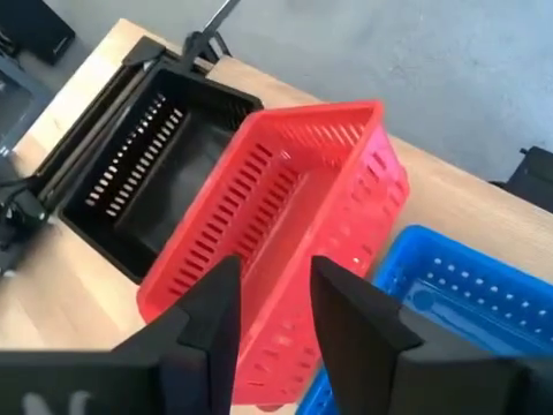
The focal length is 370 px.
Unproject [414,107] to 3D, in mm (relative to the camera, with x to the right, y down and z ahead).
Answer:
(425, -311, 1212)

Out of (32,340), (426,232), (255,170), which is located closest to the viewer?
(426,232)

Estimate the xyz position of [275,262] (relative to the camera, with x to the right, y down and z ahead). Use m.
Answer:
(-0.001, 0.038, 0.262)

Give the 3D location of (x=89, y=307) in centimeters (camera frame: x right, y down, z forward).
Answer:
(-25.4, 13.5, 48.3)

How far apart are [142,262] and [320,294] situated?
0.218 metres

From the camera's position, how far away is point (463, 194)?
266mm

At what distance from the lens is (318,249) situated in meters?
0.183

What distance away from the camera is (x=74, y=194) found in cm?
29.5

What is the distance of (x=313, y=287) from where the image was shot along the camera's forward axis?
0.333 feet

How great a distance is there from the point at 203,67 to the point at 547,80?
3.799ft

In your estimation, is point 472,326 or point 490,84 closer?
point 472,326

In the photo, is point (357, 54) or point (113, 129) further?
point (357, 54)

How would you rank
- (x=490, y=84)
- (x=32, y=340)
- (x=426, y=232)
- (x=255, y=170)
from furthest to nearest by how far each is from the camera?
(x=490, y=84), (x=32, y=340), (x=255, y=170), (x=426, y=232)

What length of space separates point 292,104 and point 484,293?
0.673 ft

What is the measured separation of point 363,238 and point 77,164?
1.687ft

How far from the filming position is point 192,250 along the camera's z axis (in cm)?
24.3

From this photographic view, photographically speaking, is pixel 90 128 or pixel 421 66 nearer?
pixel 90 128

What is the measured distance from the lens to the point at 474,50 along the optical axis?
3.992 ft

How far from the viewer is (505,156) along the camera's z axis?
3.594 ft

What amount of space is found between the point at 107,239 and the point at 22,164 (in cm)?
44.0

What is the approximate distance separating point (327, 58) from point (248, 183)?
1.242 meters

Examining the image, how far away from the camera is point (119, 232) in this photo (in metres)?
0.312

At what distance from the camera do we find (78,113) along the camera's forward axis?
23.52 inches
